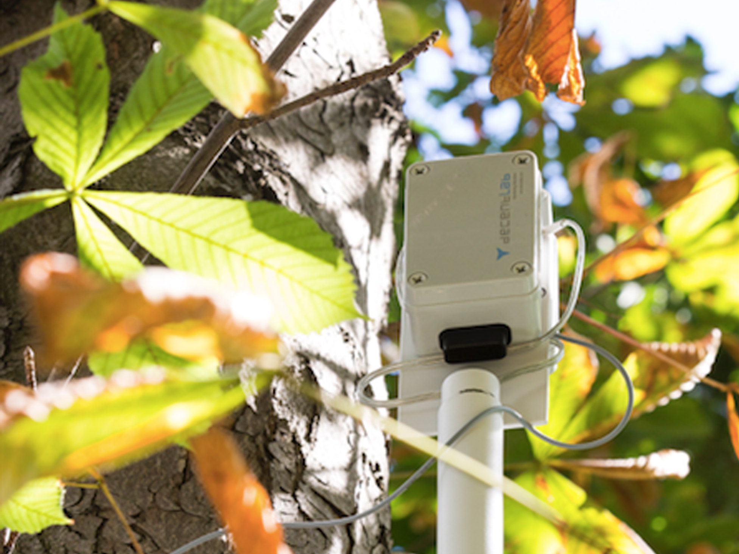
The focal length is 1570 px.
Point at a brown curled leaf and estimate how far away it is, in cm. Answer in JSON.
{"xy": [555, 19], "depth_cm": 89.0}
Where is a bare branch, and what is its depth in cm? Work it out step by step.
Position in the image: (344, 84)
Endpoints: (239, 128), (439, 36)
Apparent size = sqrt((439 - 239)^2 + (128 - 36)^2) = 220 px
Actual size ≈ 10.6 cm
Depth = focal length * actual size / apparent size = 1570 * 10.6 / 220 = 75.6 cm
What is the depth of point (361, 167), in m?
1.183
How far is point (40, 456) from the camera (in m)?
0.521
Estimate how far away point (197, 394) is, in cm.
53.2
